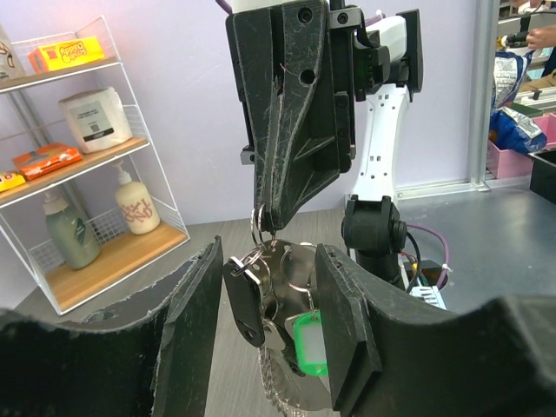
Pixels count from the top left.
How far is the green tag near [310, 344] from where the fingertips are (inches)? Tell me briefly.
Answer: Measured from the fingertips, the green tag near [310, 344] is 1.8 in away.
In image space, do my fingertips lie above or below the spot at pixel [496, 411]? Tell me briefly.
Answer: The fingertips appear above the spot at pixel [496, 411] in the photo.
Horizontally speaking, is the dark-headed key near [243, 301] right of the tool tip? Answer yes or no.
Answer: No
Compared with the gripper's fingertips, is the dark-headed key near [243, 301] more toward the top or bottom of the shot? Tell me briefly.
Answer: The dark-headed key near [243, 301] is closer to the bottom edge than the gripper's fingertips.
